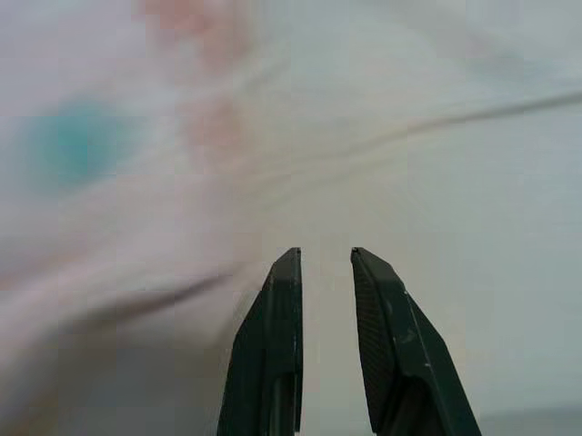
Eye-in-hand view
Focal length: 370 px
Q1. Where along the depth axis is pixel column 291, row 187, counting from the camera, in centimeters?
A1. 25.9 centimeters

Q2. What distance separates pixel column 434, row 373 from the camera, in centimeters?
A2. 6.5 centimeters

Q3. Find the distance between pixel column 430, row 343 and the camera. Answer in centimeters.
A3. 7.1 centimeters

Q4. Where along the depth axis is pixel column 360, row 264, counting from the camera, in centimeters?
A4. 9.7 centimeters

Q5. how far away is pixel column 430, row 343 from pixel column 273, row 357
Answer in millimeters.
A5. 31 millimeters

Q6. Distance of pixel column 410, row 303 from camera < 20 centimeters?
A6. yep

